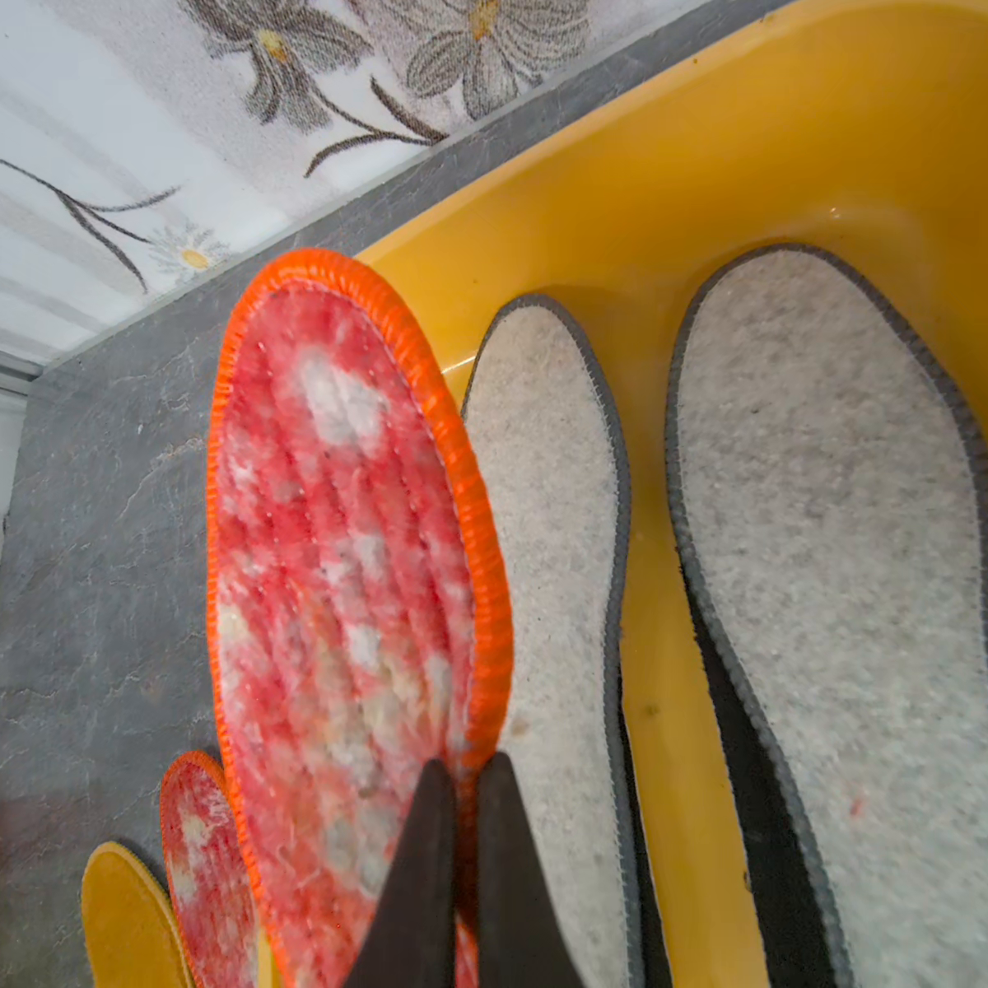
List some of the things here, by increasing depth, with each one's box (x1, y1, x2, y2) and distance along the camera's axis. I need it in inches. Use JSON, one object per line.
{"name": "white felt insole", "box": [465, 303, 632, 988], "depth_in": 8.2}
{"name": "yellow insole", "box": [82, 842, 193, 988], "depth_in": 12.6}

